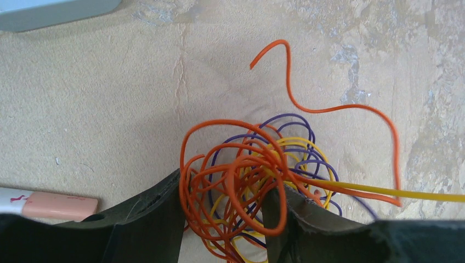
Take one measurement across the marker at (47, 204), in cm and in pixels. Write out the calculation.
Real span ≈ 1.2 cm
Endpoints: (46, 217), (49, 193)
Span in pixels = √((49 - 46)² + (217 - 193)²) = 24 px
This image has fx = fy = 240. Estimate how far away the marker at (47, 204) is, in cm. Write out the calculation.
Depth = focal length · real span / span in pixels = 240 · 1.2 / 24 = 12.0 cm
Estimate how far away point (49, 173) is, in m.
0.126
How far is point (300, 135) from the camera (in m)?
0.189
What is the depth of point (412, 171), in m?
0.243
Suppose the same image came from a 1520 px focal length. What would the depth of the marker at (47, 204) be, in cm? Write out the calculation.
Depth = focal length · real span / span in pixels = 1520 · 1.2 / 24 = 76.0 cm
